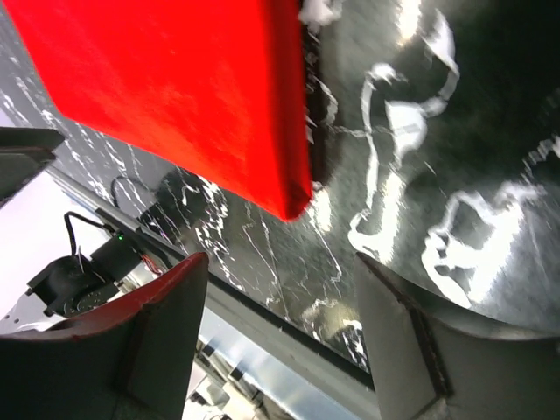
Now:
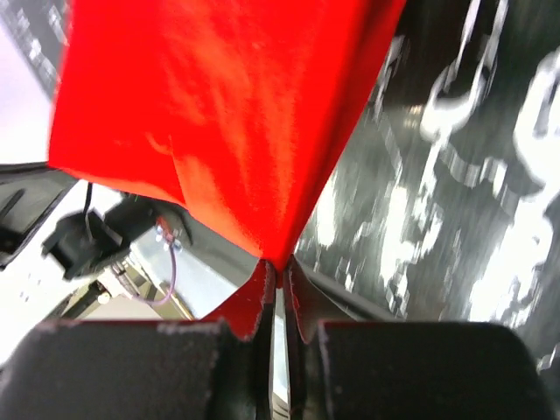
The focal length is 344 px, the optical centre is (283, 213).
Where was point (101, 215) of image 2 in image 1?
[87, 259]
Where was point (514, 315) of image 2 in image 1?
hidden
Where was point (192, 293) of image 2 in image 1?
hidden
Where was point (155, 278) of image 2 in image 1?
hidden
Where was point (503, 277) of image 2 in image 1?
hidden
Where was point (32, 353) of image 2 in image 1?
on the gripper
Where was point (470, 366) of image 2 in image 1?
on the gripper
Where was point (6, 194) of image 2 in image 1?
out of view
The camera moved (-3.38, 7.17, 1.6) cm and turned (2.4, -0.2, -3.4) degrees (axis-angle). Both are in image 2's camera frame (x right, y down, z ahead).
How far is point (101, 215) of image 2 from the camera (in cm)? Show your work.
Match in image 1: (87, 259)
Lens distortion: small
With the camera's turn undone = (87, 259) rotated by (-2.4, 0.2, 3.4) degrees = (85, 262)
Disparity in y = 262 - 215 = 47 px
Pixels from centre = 262 - 213 = 49 px
Depth = (focal length * move down - pixels from centre * move ahead) / disparity = (344 * 7.17 - 49 * 1.6) / 47 = (2466.48 - 78.4) / 47 = 2388.08 / 47 = 50.8 cm
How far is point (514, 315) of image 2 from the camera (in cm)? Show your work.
Match in image 1: hidden, so can't triangulate
Estimated depth: about 20.5 cm
